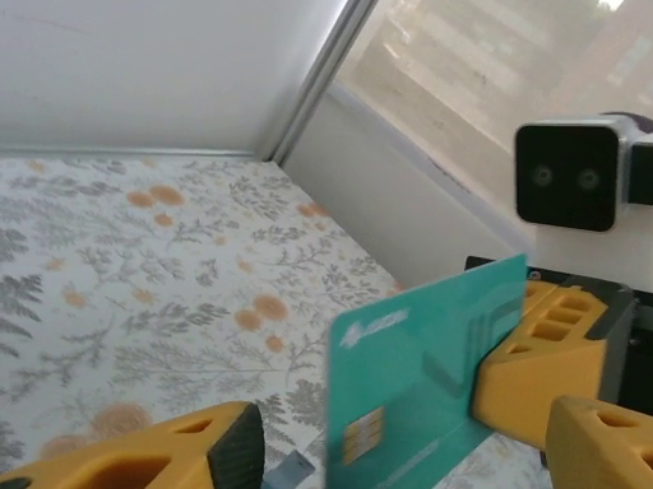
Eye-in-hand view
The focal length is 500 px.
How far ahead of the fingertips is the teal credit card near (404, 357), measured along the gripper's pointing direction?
Roughly 1.3 centimetres.
